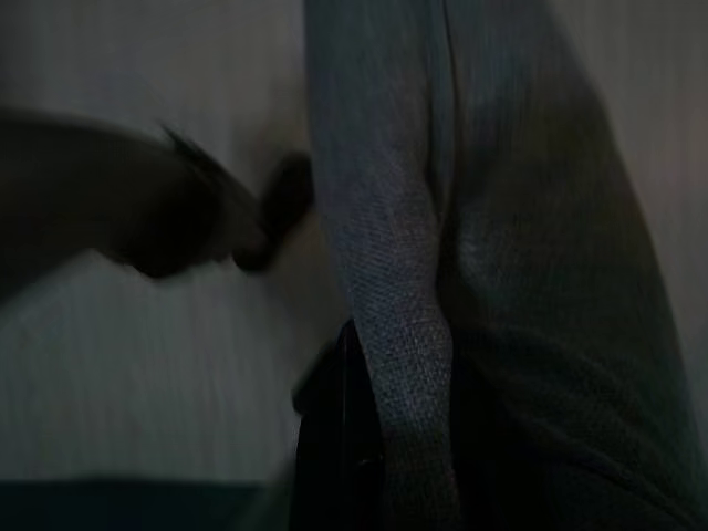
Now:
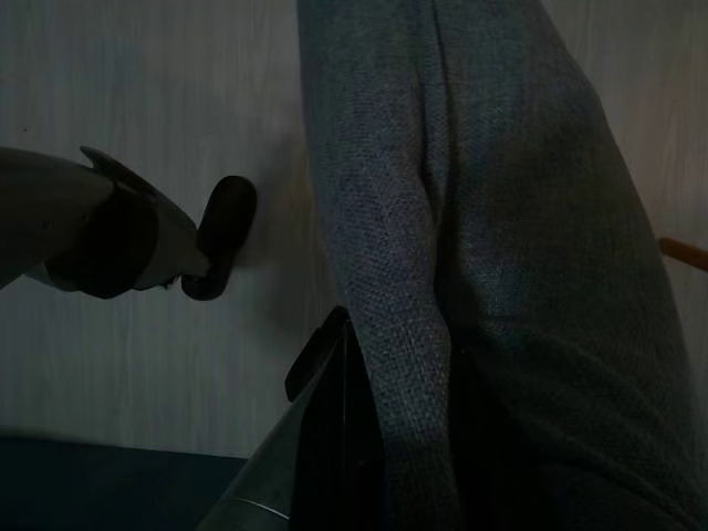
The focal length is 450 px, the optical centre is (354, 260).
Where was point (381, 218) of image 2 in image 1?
moved
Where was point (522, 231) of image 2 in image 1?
moved
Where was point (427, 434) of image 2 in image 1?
on the gripper
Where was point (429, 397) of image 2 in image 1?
on the gripper
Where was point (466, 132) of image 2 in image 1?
moved
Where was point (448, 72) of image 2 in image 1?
moved
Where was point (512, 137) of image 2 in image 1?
moved
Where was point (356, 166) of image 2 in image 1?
moved
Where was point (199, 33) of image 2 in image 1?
[274, 52]
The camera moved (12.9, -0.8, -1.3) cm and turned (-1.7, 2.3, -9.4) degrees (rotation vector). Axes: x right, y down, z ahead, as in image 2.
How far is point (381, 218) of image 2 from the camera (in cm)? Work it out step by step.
Match in image 1: it moved, so can't triangulate
Estimated depth ≈ 8.1 cm
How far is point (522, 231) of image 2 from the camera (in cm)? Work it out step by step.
Match in image 1: it moved, so can't triangulate
Estimated depth ≈ 11.0 cm
